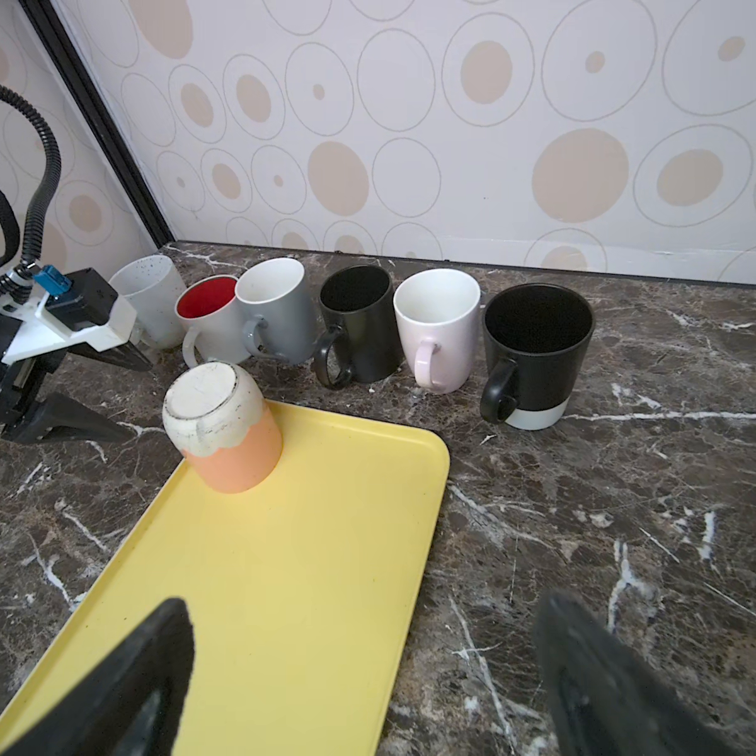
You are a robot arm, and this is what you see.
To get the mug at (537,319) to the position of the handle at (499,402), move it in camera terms 54 millimeters left, 69 millimeters down and 59 millimeters back.
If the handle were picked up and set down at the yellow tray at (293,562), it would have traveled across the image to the left.
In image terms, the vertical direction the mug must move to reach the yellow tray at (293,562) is down.
